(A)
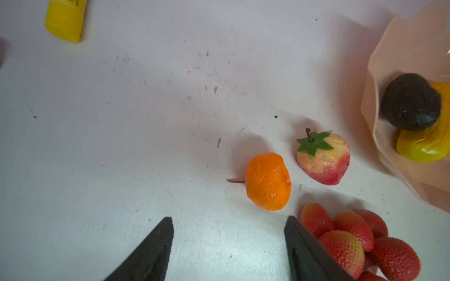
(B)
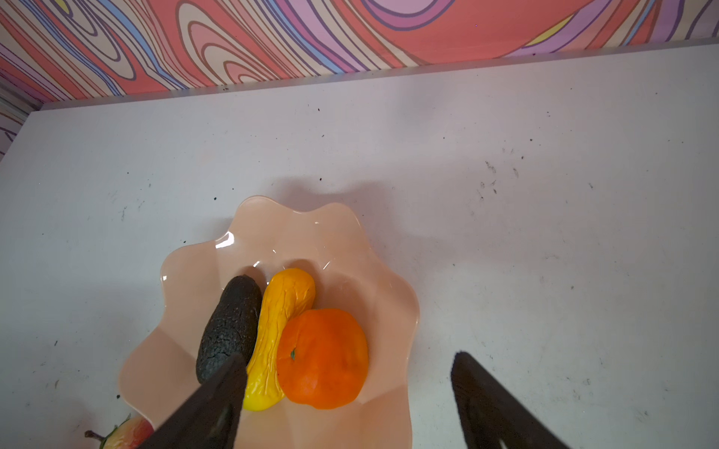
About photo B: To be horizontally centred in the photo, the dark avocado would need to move right.
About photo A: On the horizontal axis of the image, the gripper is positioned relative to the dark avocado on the left.
